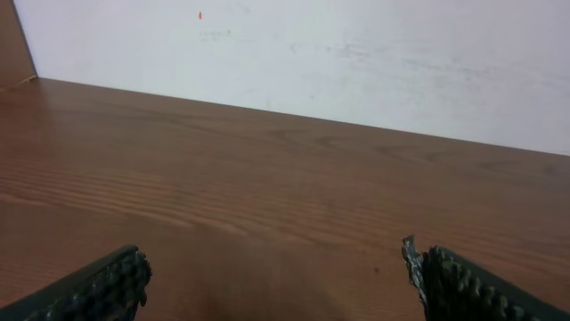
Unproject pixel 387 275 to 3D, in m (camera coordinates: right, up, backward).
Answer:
(0.102, -0.115, -0.293)

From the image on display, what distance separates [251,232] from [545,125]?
66.0 cm

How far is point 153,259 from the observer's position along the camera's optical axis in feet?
0.891

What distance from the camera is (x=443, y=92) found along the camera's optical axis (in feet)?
1.874

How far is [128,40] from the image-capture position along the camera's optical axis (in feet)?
1.792

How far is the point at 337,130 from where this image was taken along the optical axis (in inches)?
22.49

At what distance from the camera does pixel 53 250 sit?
0.266m

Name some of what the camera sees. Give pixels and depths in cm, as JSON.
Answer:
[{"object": "wooden table", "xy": [268, 196], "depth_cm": 37.2}]

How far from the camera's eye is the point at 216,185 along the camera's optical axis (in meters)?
0.378

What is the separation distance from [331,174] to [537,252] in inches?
10.65

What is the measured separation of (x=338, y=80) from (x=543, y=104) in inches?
16.39

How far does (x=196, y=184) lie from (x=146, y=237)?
0.098 m

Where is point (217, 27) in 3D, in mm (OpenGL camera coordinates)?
(-127, 247, -527)

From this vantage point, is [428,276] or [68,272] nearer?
[428,276]

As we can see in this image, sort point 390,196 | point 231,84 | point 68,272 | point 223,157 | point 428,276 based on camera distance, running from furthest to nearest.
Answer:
1. point 231,84
2. point 223,157
3. point 390,196
4. point 68,272
5. point 428,276

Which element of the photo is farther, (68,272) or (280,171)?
(280,171)

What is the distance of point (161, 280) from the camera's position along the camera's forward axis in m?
0.255

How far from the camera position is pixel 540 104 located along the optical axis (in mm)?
575
